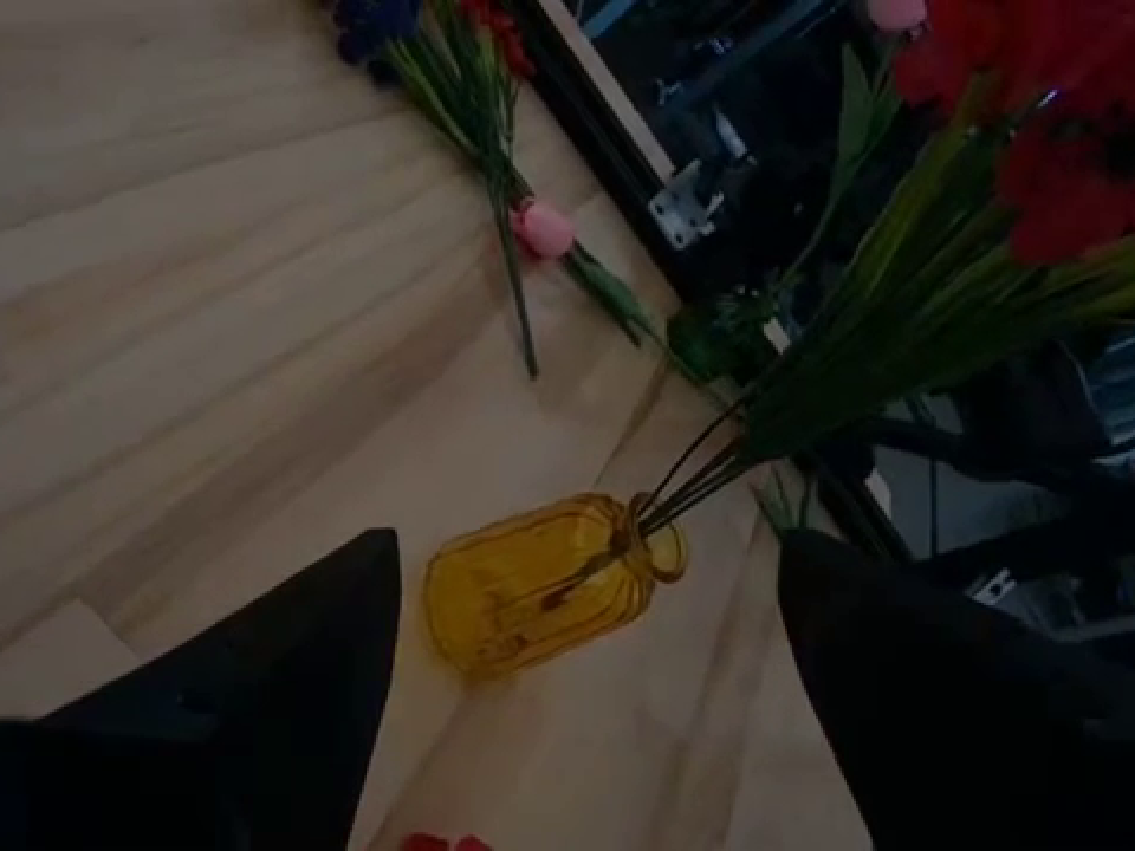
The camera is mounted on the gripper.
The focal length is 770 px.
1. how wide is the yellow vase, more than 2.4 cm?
yes
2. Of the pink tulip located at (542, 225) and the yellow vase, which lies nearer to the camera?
yellow vase
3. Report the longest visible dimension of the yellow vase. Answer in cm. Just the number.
11.7
